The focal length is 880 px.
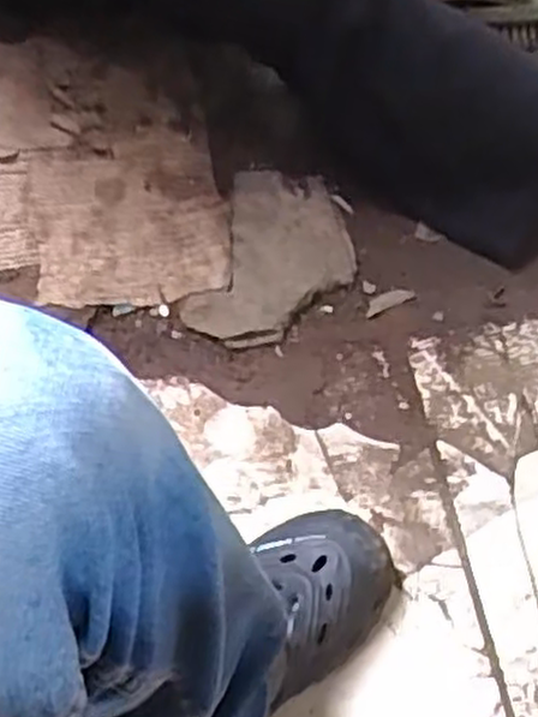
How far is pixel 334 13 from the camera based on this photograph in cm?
78.8

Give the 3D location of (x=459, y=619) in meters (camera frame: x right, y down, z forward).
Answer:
(0.154, 0.212, 0.688)

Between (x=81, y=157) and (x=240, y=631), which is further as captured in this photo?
(x=81, y=157)

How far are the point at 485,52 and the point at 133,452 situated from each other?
620 mm

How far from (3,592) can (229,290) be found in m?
0.610

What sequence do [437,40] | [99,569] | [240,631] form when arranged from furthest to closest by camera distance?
[437,40]
[240,631]
[99,569]

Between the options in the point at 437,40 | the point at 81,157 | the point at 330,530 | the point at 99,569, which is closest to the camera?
the point at 99,569

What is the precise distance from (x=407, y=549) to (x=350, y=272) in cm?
29.0

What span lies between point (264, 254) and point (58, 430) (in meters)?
0.618

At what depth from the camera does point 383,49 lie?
791mm

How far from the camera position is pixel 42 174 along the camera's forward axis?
37.25 inches

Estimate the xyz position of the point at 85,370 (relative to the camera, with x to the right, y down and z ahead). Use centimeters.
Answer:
(-6.0, 0.5, 29.6)

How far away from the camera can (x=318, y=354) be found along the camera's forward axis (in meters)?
0.839

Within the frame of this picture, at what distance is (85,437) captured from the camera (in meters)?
0.282

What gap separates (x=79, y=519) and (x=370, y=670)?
1.499 ft

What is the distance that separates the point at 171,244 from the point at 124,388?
60.5 cm

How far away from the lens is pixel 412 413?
0.806 metres

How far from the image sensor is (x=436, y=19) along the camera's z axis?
0.798 metres

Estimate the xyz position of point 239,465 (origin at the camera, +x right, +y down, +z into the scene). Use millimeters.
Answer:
(-26, 97, 785)

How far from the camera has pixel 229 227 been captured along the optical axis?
2.945 feet

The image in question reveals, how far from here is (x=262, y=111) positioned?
3.312ft

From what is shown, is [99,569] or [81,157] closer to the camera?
[99,569]
